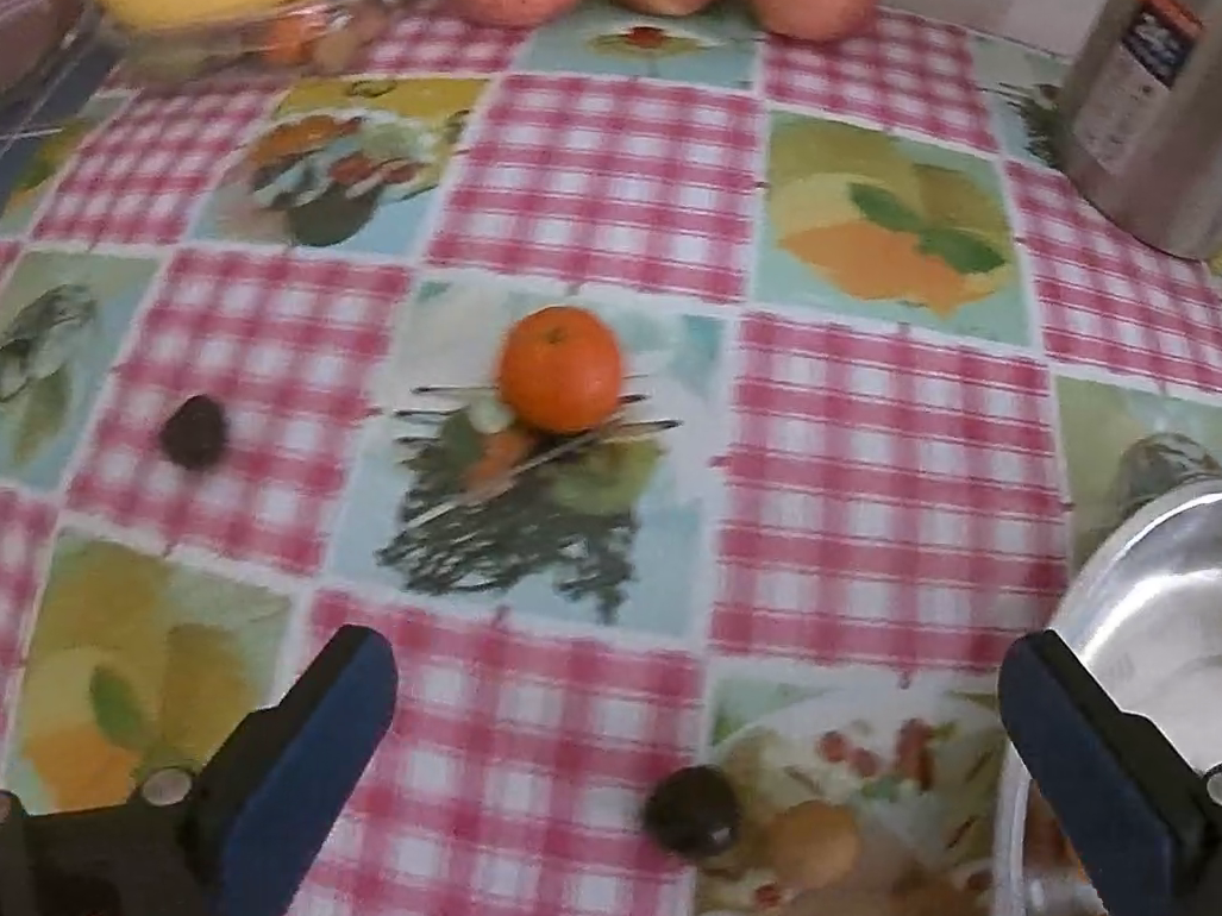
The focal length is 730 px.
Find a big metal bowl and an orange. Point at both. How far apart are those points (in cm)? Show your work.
Big metal bowl: pixel (1177, 608), depth ≈ 22.2 cm
Orange: pixel (562, 366), depth ≈ 21.5 cm
Offset in the image plane ≈ 23.5 cm
Depth offset = 22.2 − 21.5 = 0.7 cm
Total distance = √(offset in the image plane² + depth offset²) = √(23.5² + 0.7²) = 23.5 cm
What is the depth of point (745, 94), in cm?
32.3
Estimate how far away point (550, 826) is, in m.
0.181
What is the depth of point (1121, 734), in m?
0.075
